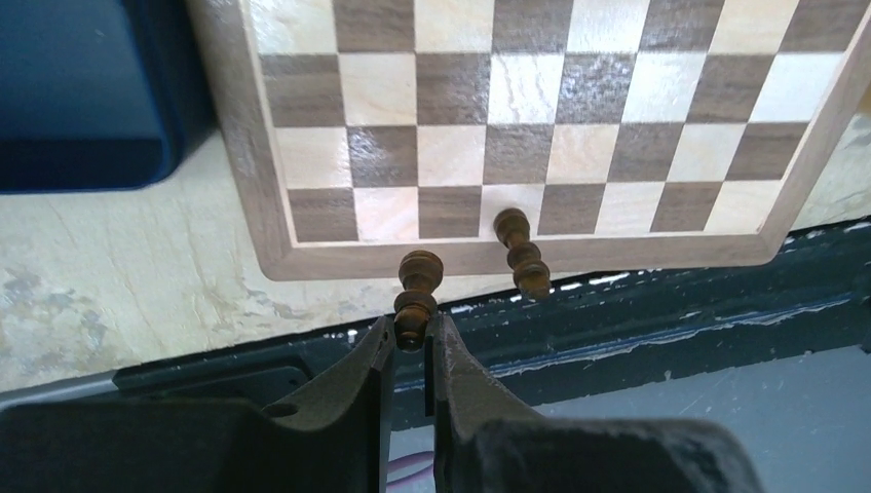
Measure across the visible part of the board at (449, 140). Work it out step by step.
Actual size: about 28.4 cm
Edges: (226, 140), (836, 140)
Size in the image = 836 - 226 = 610 px
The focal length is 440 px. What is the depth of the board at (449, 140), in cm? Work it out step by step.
Distance = focal length * actual size / size in the image = 440 * 28.4 / 610 = 20.5 cm
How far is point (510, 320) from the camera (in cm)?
29.4
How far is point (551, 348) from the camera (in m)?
0.310
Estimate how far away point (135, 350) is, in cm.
28.9
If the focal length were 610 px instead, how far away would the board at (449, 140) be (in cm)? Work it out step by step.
Distance = focal length * actual size / size in the image = 610 * 28.4 / 610 = 28.4 cm
